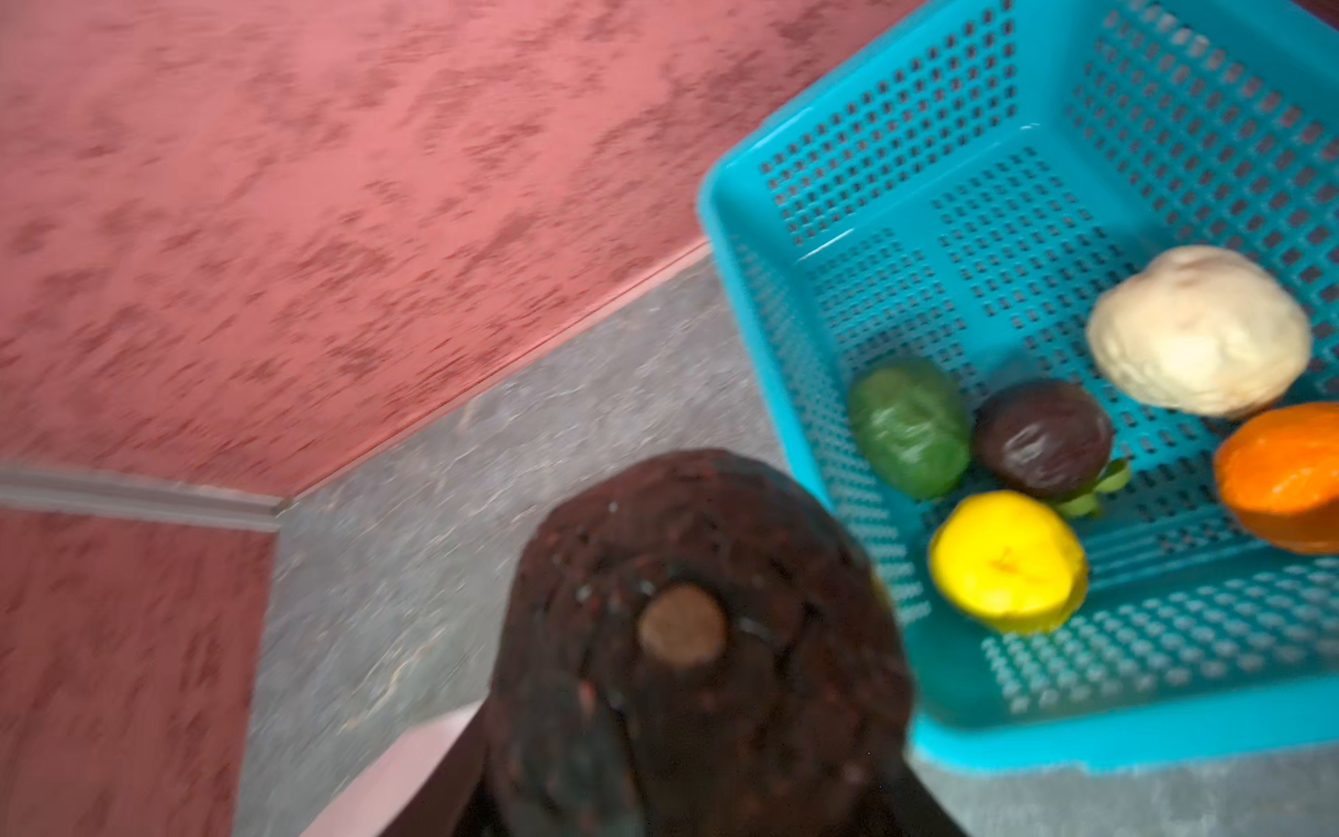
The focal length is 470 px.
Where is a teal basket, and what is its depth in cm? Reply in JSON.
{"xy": [1034, 141], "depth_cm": 33.2}
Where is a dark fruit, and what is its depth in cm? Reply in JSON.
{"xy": [1043, 437], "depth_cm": 23.7}
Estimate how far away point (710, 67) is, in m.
0.34
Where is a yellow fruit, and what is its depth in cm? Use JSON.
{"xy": [1006, 550], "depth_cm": 22.8}
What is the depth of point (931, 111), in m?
0.32
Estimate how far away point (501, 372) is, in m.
0.57
